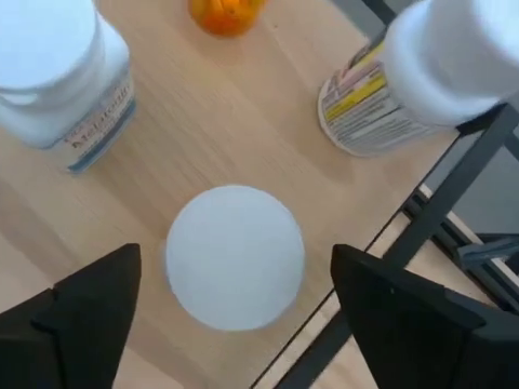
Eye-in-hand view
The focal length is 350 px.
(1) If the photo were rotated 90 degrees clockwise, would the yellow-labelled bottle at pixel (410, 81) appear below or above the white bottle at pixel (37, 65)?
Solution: below
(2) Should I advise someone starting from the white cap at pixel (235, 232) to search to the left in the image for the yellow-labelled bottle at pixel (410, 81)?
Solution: no
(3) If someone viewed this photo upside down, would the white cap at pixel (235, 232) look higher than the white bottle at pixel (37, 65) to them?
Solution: yes
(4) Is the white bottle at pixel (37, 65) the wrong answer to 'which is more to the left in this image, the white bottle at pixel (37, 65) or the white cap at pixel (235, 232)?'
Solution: no
